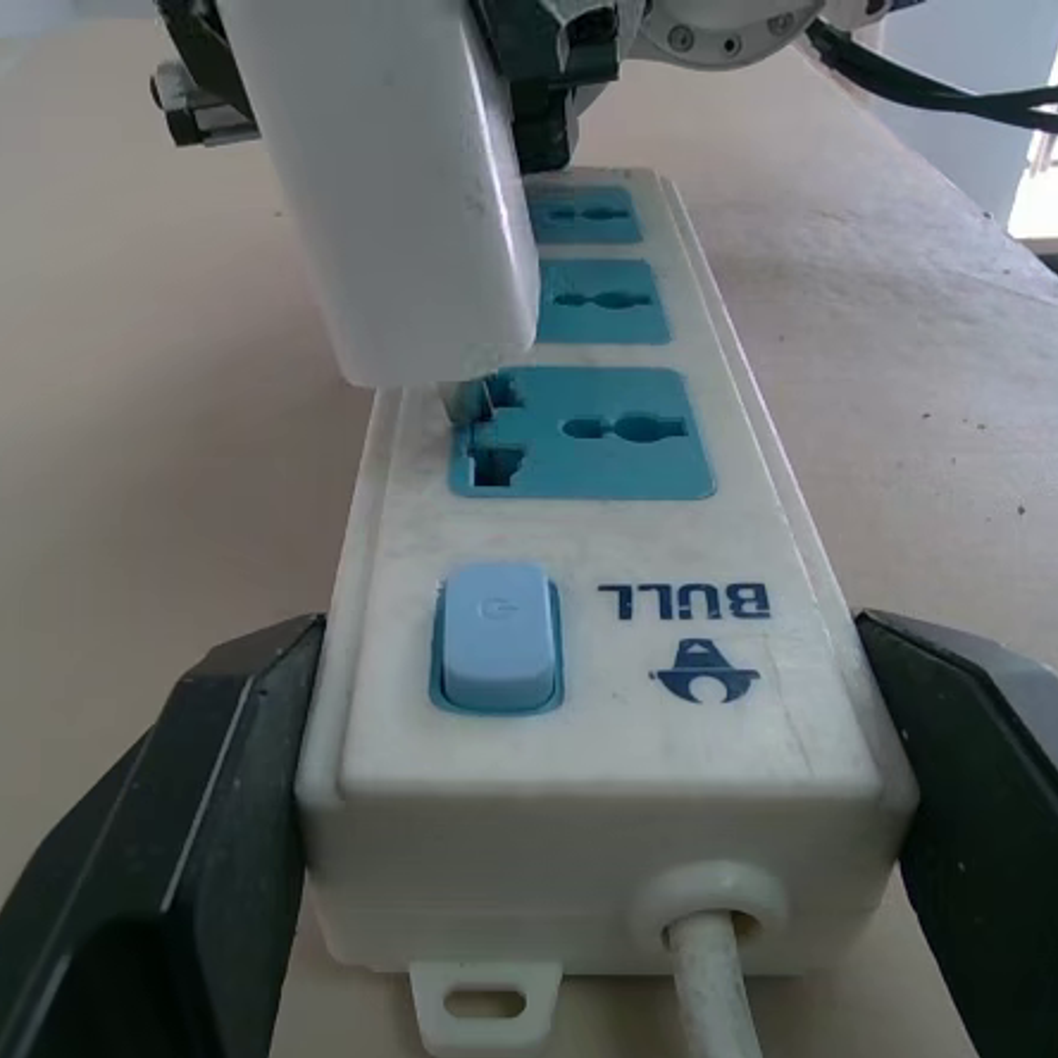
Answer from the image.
Q: Mirror the photo across its vertical centre line. From the blue switch, which way is the power strip now, right or left?
A: left
Q: A vertical line starts at the photo's centre and slides sideways. To cross the power strip before reaching a side edge, which way should it slide, right or left?
A: right
